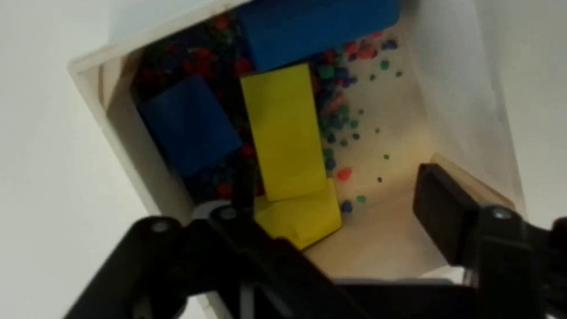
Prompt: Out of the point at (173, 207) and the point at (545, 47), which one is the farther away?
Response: the point at (545, 47)

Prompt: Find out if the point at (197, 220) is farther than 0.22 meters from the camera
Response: no

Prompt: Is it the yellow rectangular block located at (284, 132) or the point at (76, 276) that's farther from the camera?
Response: the point at (76, 276)

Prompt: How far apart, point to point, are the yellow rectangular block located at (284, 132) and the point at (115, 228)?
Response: 0.098 meters

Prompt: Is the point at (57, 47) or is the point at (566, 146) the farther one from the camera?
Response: the point at (566, 146)

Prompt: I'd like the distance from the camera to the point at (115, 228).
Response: 0.205 meters

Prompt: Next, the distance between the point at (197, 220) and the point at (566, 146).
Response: 0.206 meters

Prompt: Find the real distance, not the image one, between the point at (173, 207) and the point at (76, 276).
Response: 0.085 meters

